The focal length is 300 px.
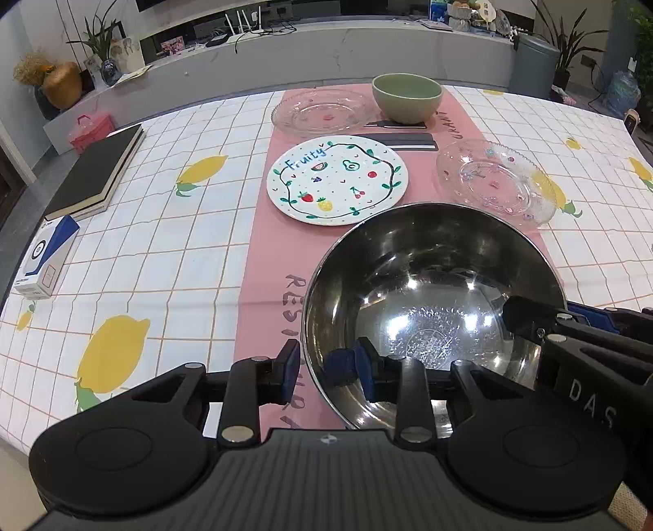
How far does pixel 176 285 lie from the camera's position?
0.841ft

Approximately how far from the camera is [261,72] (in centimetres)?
131.5

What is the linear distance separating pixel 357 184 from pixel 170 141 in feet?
1.079

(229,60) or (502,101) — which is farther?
(229,60)

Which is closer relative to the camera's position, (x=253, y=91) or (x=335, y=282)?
(x=335, y=282)

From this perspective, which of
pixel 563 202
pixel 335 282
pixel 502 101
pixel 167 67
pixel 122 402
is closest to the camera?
pixel 122 402

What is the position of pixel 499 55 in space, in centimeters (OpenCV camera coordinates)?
(94.2, -119.4, 115.3)

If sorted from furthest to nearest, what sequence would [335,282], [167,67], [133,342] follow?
1. [167,67]
2. [133,342]
3. [335,282]

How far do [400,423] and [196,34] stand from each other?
2.002 meters

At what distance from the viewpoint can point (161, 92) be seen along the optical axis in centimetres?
131.3

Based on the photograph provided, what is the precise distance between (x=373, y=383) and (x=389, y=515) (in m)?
0.055

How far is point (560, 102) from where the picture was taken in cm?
115.0

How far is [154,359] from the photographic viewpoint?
218 millimetres

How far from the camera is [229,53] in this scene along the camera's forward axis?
1195mm

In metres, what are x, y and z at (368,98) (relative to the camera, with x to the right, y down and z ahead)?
(0.064, -0.275, 0.423)

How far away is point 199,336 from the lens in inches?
8.95

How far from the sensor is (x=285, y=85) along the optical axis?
1377mm

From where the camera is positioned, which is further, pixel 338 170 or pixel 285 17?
pixel 285 17

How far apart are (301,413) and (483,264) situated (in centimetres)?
14.9

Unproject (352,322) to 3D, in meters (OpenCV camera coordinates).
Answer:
(0.013, 0.027, 0.163)

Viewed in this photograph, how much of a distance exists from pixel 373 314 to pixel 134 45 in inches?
82.23

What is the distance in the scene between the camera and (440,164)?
0.312 meters

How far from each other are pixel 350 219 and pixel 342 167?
0.263ft
